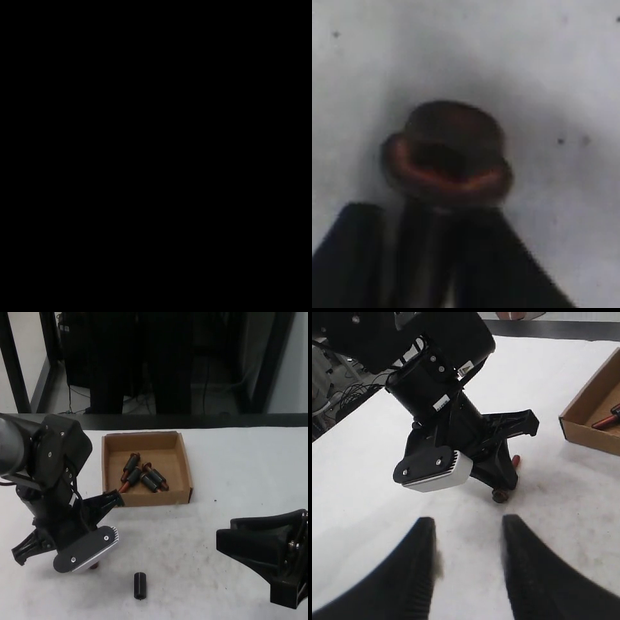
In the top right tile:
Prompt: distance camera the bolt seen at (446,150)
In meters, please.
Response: around 0.10 m

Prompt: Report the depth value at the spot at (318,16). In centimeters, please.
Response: around 12 cm

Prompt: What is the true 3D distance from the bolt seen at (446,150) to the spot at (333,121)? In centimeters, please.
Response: around 3 cm

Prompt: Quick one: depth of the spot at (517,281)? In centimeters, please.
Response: around 9 cm

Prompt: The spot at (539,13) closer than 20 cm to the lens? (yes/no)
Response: yes

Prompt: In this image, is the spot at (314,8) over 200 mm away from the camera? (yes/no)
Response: no

